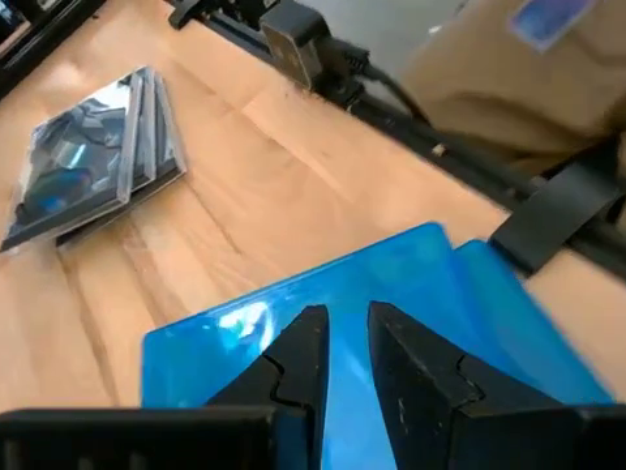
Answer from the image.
So how far away from us is the point at column 65, row 145 in this picture? Give it in inches. Round it. 14
Estimate depth: the point at column 601, row 319. Give it in inches. Round it. 7
The point at column 136, row 76 is it farther from camera than the point at column 136, row 366? Answer yes or no. Yes.
how far apart the point at column 608, row 277 and the point at column 258, row 161
Give it in inches. Round it. 8
What's the range from the camera to the point at column 258, row 161? Give it in inches. Round it. 12
Give the depth of the point at column 215, row 95 relative to the camera. Give it in inches. Round it. 14
Has the point at column 608, row 277 got more than 9.3 inches of space between it and the camera? Answer yes or no. No.
Straight-line distance, the point at column 136, row 76 to the point at column 601, row 319? Give it in inches. Round it. 15
